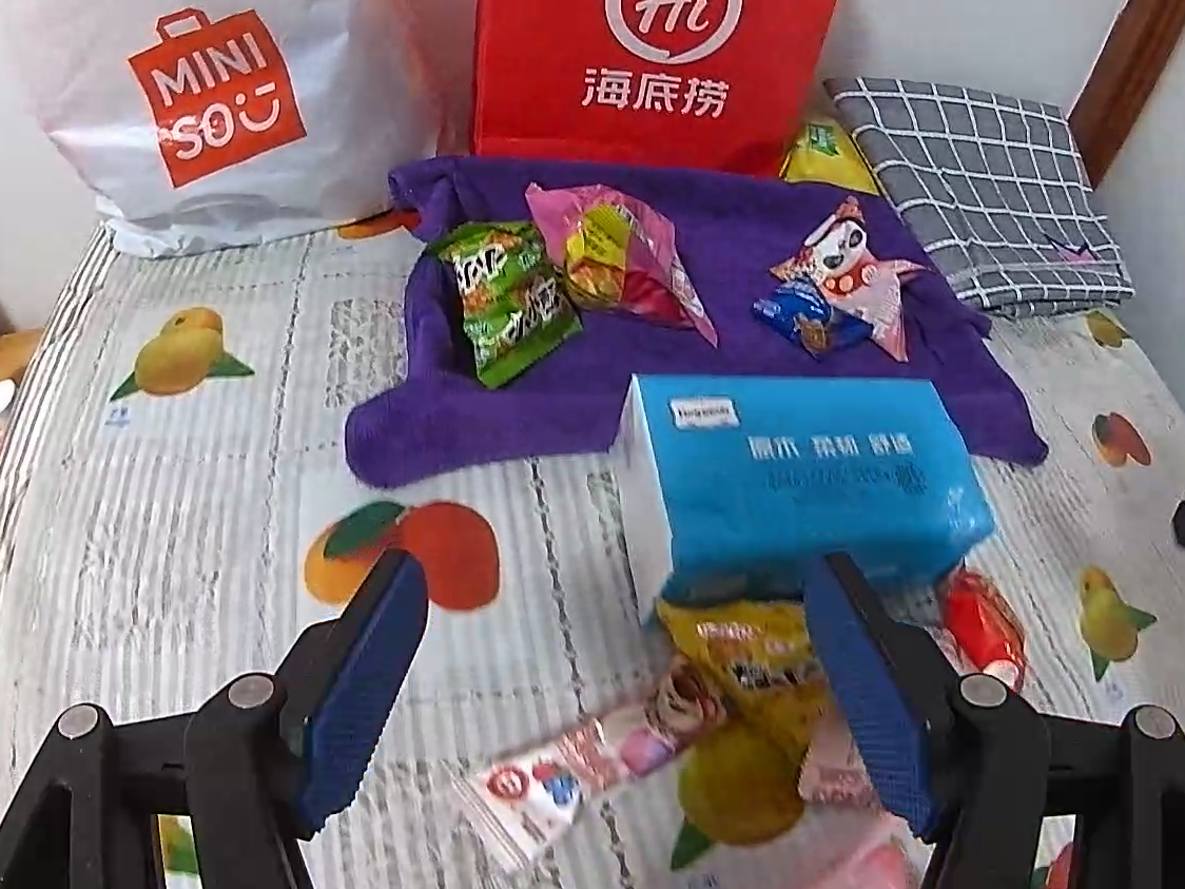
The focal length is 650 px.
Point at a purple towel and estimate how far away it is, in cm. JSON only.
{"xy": [735, 224], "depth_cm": 44.6}
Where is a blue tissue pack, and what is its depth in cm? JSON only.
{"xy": [741, 481], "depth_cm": 23.6}
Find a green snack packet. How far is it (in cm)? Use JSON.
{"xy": [519, 314], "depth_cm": 30.2}
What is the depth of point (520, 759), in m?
0.19
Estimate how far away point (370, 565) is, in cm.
24.7
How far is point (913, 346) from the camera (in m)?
0.39
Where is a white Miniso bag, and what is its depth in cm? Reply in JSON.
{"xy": [202, 19], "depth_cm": 23.9}
